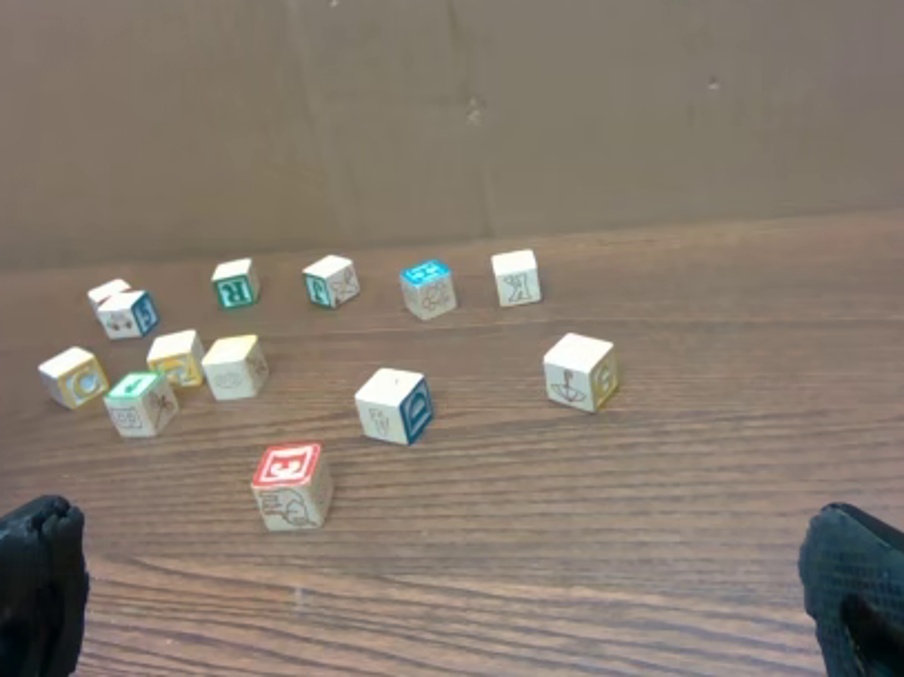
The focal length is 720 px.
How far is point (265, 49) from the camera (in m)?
0.629
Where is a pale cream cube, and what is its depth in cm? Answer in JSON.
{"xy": [74, 378], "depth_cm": 50.5}
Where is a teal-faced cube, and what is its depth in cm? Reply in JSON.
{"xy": [236, 278], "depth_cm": 59.9}
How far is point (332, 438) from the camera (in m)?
0.424
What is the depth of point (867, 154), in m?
0.546
